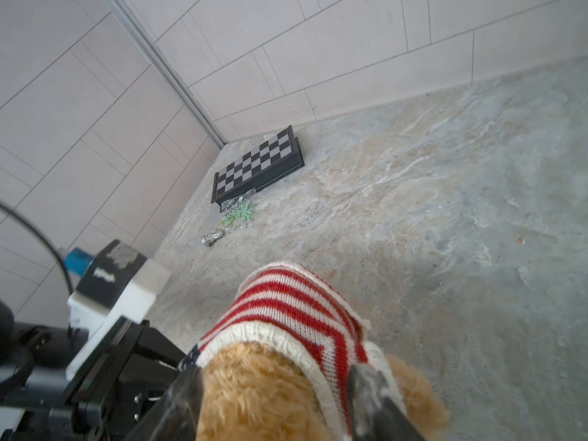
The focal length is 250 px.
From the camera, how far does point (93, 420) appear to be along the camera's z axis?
143 mm

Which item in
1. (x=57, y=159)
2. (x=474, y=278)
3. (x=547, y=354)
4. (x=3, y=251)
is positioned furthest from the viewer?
(x=57, y=159)

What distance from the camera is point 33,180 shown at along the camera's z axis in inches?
21.26

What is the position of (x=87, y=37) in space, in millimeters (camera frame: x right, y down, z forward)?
(-536, -443, 622)

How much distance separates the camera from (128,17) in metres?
0.670

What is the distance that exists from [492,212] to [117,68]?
90.3 centimetres

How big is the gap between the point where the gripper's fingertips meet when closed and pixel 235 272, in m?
0.421

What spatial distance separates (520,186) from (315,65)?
1.491ft

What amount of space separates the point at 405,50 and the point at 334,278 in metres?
0.431

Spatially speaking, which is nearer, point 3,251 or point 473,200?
point 473,200

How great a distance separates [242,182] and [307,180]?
166 mm

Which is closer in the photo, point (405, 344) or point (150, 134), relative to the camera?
point (405, 344)

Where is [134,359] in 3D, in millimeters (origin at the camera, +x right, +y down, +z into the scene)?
(-125, 101, 176)

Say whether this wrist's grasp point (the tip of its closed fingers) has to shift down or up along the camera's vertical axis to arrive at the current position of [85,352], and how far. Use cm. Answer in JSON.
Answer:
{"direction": "down", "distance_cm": 3.4}

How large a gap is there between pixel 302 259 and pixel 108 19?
80.1cm

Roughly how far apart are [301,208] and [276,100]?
36.1cm

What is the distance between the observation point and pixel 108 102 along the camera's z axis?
2.158 ft

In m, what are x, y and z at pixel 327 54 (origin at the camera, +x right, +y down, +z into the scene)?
(0.069, -0.336, 0.575)

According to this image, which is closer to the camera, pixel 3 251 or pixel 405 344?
pixel 405 344

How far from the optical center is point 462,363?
0.266 meters

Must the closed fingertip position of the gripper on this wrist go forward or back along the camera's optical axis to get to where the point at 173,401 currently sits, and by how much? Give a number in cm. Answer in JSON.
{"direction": "back", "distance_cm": 2.1}

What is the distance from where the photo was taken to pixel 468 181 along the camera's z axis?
15.14 inches

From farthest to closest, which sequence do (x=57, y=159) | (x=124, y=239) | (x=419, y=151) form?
(x=124, y=239)
(x=57, y=159)
(x=419, y=151)

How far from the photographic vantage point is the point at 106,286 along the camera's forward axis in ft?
0.476

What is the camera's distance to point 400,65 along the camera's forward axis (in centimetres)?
54.1

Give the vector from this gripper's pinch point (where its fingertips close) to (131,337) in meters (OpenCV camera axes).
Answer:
(-0.124, 0.034, 0.097)

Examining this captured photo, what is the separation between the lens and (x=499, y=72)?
0.492 m
